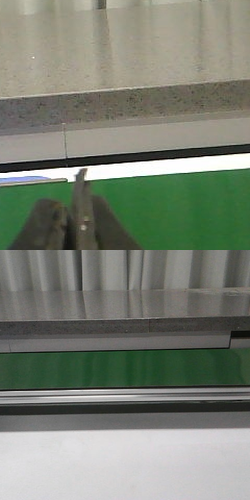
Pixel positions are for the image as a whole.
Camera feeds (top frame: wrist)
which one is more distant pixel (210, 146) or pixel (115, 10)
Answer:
Pixel (115, 10).
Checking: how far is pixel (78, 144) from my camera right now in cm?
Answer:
63 centimetres.
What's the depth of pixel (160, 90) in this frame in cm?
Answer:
61 centimetres.
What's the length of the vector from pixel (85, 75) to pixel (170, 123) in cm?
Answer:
13 centimetres.
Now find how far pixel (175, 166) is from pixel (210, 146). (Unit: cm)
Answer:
6 centimetres.
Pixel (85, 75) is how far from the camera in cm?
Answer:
67 centimetres.
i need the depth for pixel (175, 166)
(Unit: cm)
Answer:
62 centimetres.
